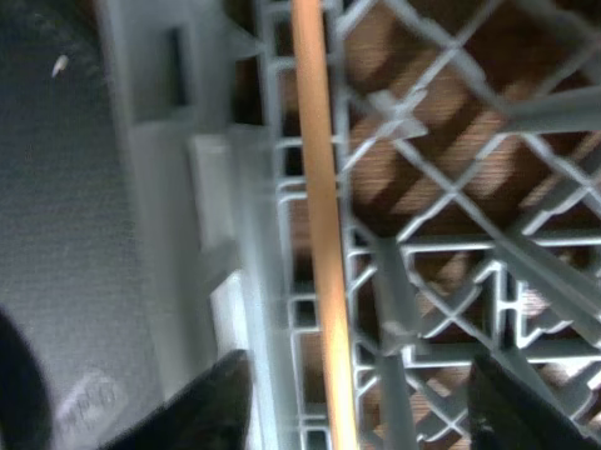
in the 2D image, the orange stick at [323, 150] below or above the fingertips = above
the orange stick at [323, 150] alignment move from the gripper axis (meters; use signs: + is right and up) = -0.008, 0.042
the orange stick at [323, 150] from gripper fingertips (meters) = 0.061
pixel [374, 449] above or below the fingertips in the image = below
